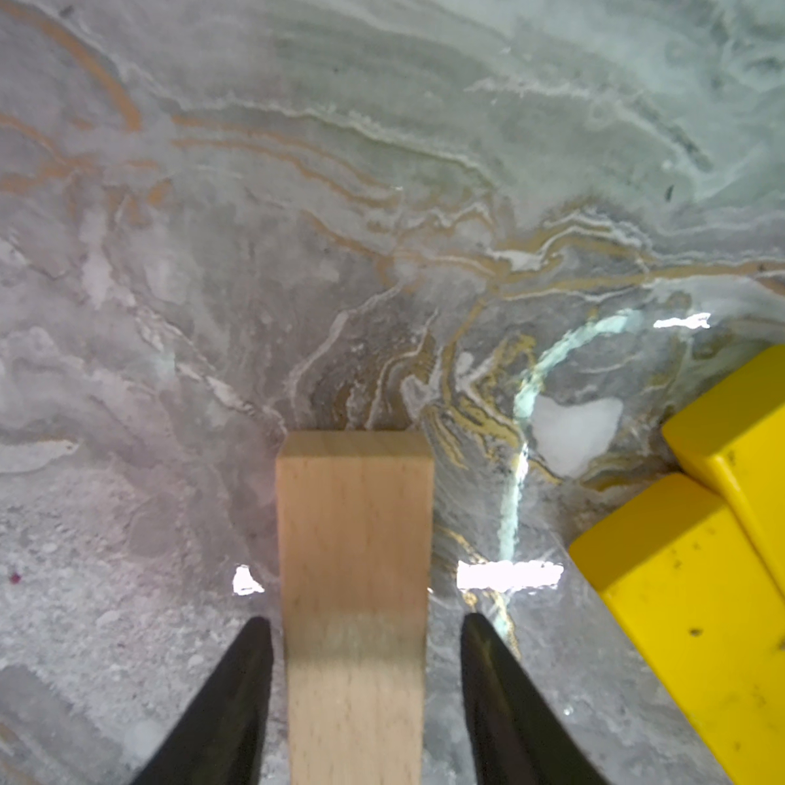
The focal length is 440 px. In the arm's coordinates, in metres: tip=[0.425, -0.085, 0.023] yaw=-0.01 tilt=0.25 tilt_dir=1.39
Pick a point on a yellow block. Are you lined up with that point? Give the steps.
Yellow block: pixel (666, 557)
Going straight down, the gripper lands at: (367, 634)
Offset right in the picture ≈ 0.060 m
Offset up in the picture ≈ 0.020 m
Picture right, in the arm's axes = (cos(yaw), sin(yaw)) = (cos(-0.01), sin(-0.01)) = (1.000, -0.010)
Picture up, in the arm's axes = (-sin(yaw), cos(yaw)) = (0.010, 1.000)
Move = offset right × picture right + offset up × picture up = 0.060 × (1.000, -0.010) + 0.020 × (0.010, 1.000) = (0.060, 0.019) m
Target = tip + move = (0.425, -0.085) + (0.060, 0.019) = (0.485, -0.066) m
Length of the move = √(0.060² + 0.019²) = 0.063 m
Lined up (within 0.02 m)? 0.063 ≥ 0.02, so no
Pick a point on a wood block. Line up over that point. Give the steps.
Wood block: pixel (352, 478)
Going straight down, the gripper lands at: (367, 634)
Offset right in the picture ≈ -0.002 m
Offset up in the picture ≈ 0.037 m
Picture right, in the arm's axes = (cos(yaw), sin(yaw)) = (cos(-0.01), sin(-0.01)) = (1.000, -0.010)
Picture up, in the arm's axes = (-sin(yaw), cos(yaw)) = (0.010, 1.000)
Move = offset right × picture right + offset up × picture up = -0.002 × (1.000, -0.010) + 0.037 × (0.010, 1.000) = (-0.002, 0.037) m
Target = tip + move = (0.425, -0.085) + (-0.002, 0.037) = (0.423, -0.048) m
Length of the move = √((-0.002)² + 0.037²) = 0.037 m
Lined up already (within 0.02 m)? 0.037 ≥ 0.02, so no
